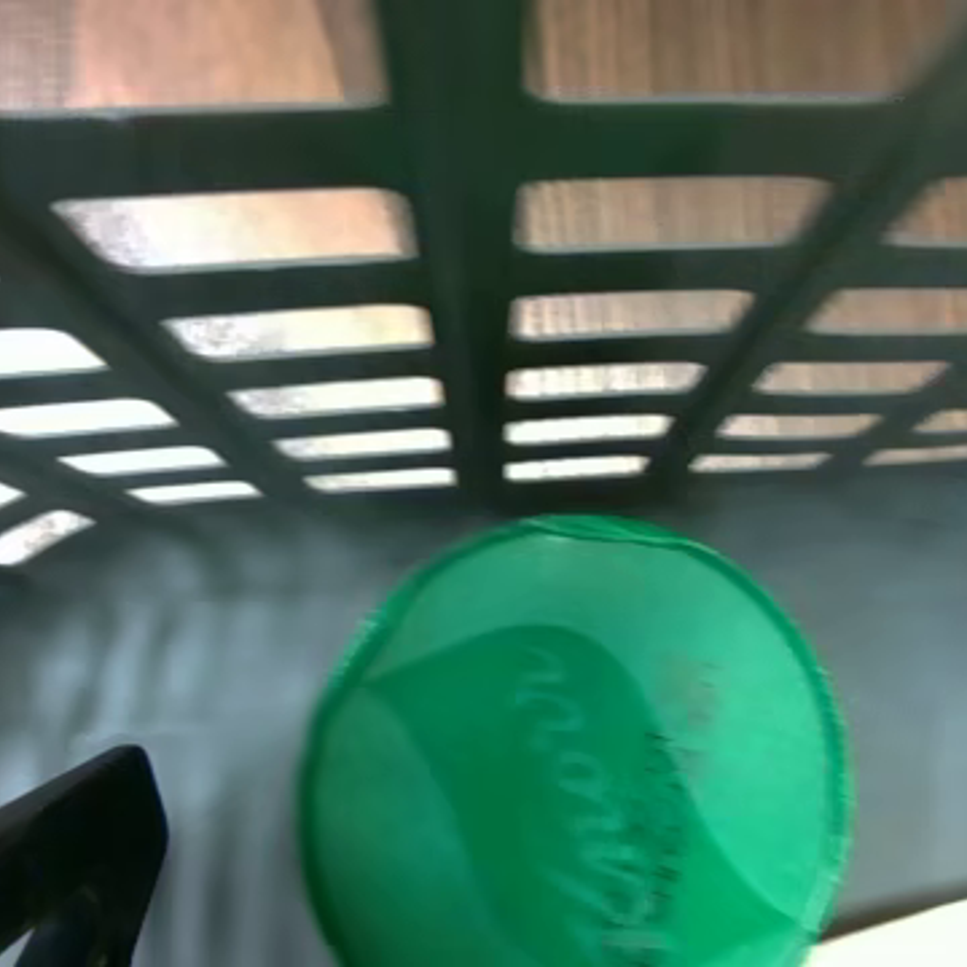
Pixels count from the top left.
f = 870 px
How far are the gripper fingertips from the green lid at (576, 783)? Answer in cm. 0.6 cm.
